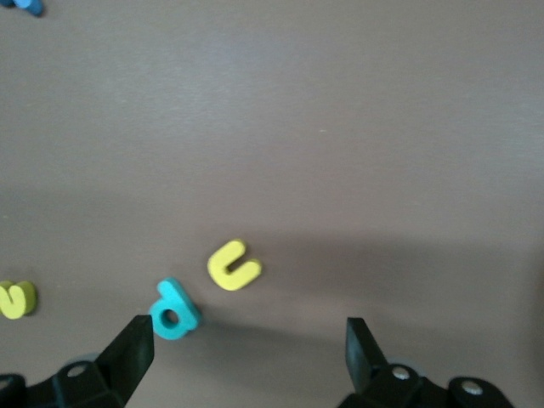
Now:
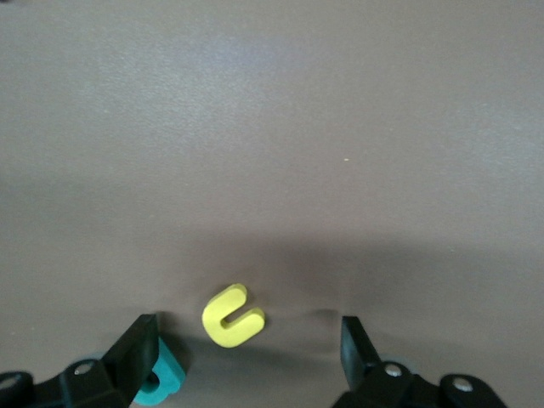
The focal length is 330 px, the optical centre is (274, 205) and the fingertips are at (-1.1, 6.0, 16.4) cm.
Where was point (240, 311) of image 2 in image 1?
[240, 261]
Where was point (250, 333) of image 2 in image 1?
[249, 278]
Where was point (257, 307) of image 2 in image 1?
[254, 258]
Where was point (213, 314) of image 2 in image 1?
[217, 263]
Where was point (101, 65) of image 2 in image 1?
[118, 63]
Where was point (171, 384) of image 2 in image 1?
[188, 322]
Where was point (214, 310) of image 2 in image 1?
[218, 260]
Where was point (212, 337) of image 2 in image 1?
[217, 282]
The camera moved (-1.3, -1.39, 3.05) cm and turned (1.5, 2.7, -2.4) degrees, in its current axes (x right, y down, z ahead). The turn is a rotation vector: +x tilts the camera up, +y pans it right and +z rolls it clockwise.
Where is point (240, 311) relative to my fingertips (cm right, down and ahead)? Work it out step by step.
Match in image 1: (240, 261)
Lens distortion: small
With the camera's turn undone = (240, 261) rotated by (-1.5, -2.7, 2.4) degrees = (221, 268)
Shift in y = 268 − 311 = -43 px
Pixels from centre = 268 − 205 = 63 px
Depth = (focal length × move down − pixels from centre × move ahead) / shift = (330 × (-1.39) − 63 × 3.05) / (-43) = (-458.7 − 192.15) / (-43) = -650.85 / (-43) = 15.1 cm
Right of the camera = (x − centre x) × depth / focal length = (240 − 274) × 15.1 / 330 = -1.6 cm
Down from the camera = (y − centre y) × depth / focal length = (311 − 205) × 15.1 / 330 = 4.9 cm
Offset = (right, down, depth) − fingertips = (-1.6, 4.9, 15.1) − (-1.1, 6.0, 16.4) = (-0.5, -1.1, -1.3) cm
Would the fingertips close on that exact spot? maybe
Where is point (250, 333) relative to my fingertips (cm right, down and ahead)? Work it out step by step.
Match in image 1: (249, 278)
Lens distortion: small
With the camera's turn undone = (249, 278) rotated by (-1.5, -2.7, 2.4) degrees = (230, 286)
Shift in y = 286 − 333 = -47 px
Pixels from centre = 286 − 205 = 81 px
Depth = (focal length × move down − pixels from centre × move ahead) / shift = (330 × (-1.39) − 81 × 3.05) / (-47) = (-458.7 − 247.05) / (-47) = -705.75 / (-47) = 15.0 cm
Right of the camera = (x − centre x) × depth / focal length = (250 − 274) × 15.0 / 330 = -1.1 cm
Down from the camera = (y − centre y) × depth / focal length = (333 − 205) × 15.0 / 330 = 5.8 cm
Offset = (right, down, depth) − fingertips = (-1.1, 5.8, 15.0) − (-1.1, 6.0, 16.4) = (0.0, -0.2, -1.4) cm
Would the fingertips close on that exact spot? yes
